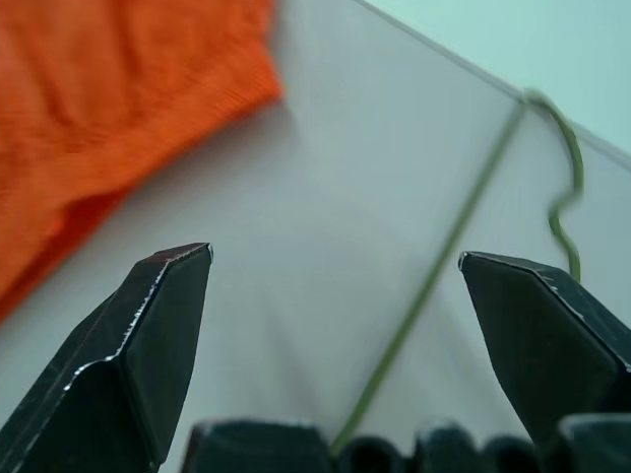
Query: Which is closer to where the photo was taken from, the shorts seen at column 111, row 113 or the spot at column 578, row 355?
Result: The spot at column 578, row 355
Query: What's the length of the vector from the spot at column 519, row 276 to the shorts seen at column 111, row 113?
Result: Around 0.167 metres
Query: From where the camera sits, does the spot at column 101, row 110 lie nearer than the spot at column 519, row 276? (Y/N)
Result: N
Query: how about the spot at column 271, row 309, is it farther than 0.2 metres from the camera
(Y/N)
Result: N
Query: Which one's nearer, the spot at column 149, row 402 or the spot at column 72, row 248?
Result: The spot at column 149, row 402
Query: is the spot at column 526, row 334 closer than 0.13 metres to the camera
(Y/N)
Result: Y
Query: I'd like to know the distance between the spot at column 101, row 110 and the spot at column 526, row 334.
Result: Around 0.176 metres
